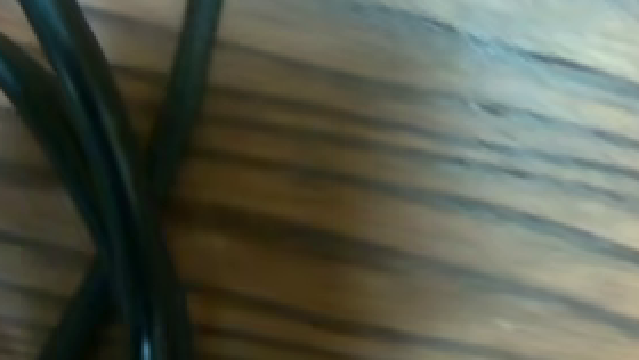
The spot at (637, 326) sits 10 centimeters from the camera.
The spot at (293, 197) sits 10 centimeters from the camera.
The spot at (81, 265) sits 10 centimeters from the camera.
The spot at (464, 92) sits 10 centimeters from the camera.
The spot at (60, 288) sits 10 centimeters from the camera.
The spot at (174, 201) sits 10 centimeters from the camera.
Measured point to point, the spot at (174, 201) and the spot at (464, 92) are 4 centimeters apart.
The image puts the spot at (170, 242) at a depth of 10 centimeters.
